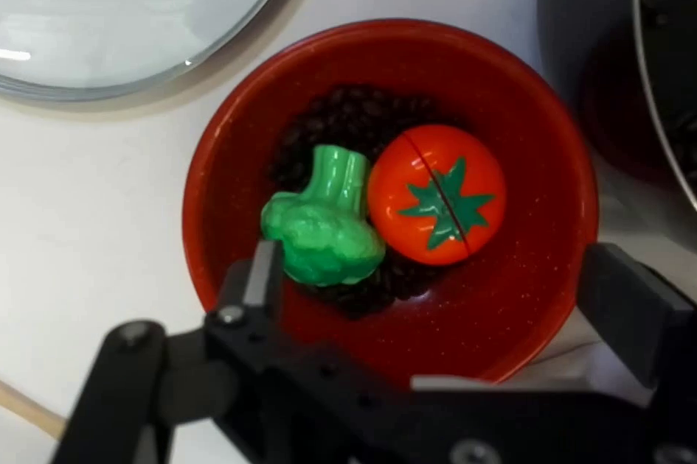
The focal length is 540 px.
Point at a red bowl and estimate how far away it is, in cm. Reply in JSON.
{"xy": [469, 330], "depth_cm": 22.4}
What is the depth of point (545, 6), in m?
0.21
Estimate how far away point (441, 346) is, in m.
0.23
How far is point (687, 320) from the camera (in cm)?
11.9
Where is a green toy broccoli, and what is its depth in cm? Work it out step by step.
Pixel: (315, 218)
Endpoints: (261, 229), (365, 208)
Apparent size = √((365 - 261)² + (229 - 208)²) = 106 px
Real size ≈ 4.5 cm
Depth = focal length · real size / apparent size = 540 · 4.5 / 106 = 22.9 cm
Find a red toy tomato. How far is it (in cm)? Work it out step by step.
Pixel: (436, 194)
Endpoints: (387, 243), (484, 146)
Apparent size = √((484 - 387)² + (243 - 146)²) = 137 px
Real size ≈ 5.3 cm
Depth = focal length · real size / apparent size = 540 · 5.3 / 137 = 20.9 cm
